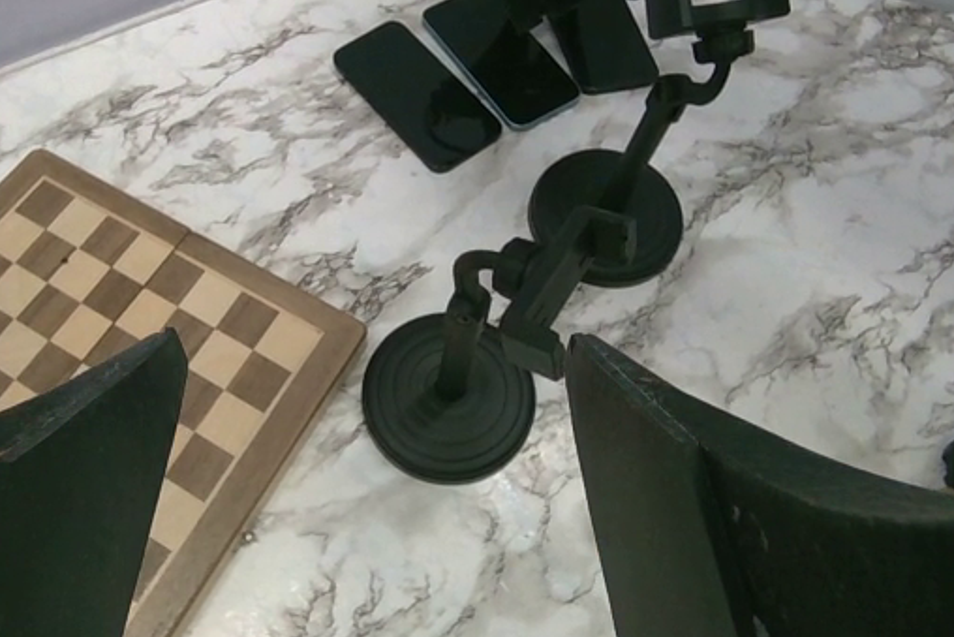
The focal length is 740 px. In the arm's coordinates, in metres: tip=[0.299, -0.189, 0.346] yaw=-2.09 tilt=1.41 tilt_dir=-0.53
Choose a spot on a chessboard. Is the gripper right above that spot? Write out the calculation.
Chessboard: pixel (59, 271)
Going straight down, the gripper lands at: (381, 576)
Error right in the picture ≈ -0.219 m
Error up in the picture ≈ 0.187 m
Picture right, in the arm's axes = (cos(yaw), sin(yaw)) = (cos(-2.09), sin(-2.09)) = (-0.496, -0.868)
Picture up, in the arm's axes = (-sin(yaw), cos(yaw)) = (0.868, -0.496)
Move = error right · picture right + error up · picture up = -0.219 · (-0.496, -0.868) + 0.187 · (0.868, -0.496) = (0.271, 0.097) m
New position = tip + move = (0.299, -0.189) + (0.271, 0.097) = (0.570, -0.092) m
Distance to move = √(0.271² + 0.097²) = 0.288 m
Lined up (within 0.02 m)? 0.288 ≥ 0.02, so no
